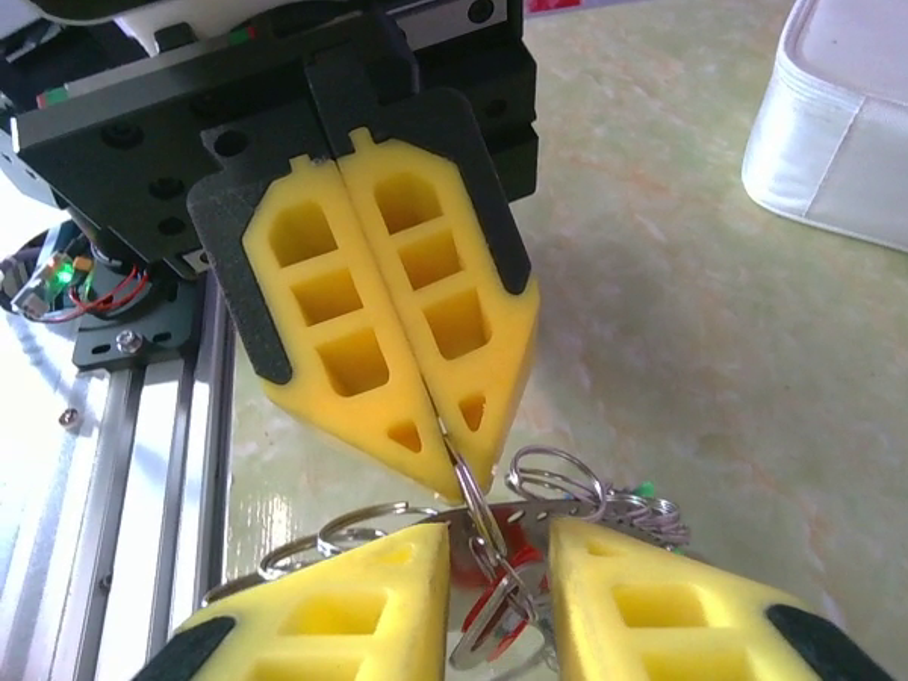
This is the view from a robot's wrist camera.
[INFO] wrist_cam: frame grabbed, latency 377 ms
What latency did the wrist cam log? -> 377 ms
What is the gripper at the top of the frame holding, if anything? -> A thin, shiny metal piece
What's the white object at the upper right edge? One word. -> Case
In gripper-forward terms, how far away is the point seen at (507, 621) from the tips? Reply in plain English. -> About 0.011 metres.
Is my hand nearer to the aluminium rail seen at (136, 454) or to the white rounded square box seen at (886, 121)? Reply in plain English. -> closer: the aluminium rail
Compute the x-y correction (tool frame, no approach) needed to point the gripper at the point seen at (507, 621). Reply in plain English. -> Shift it 0.002 metres to the right and 0.031 metres down.
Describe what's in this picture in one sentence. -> Two yellow-fingered robot grippers work over a marbled green surface with metal rings and a shiny metal piece, with a white case at right and metal rails at left.
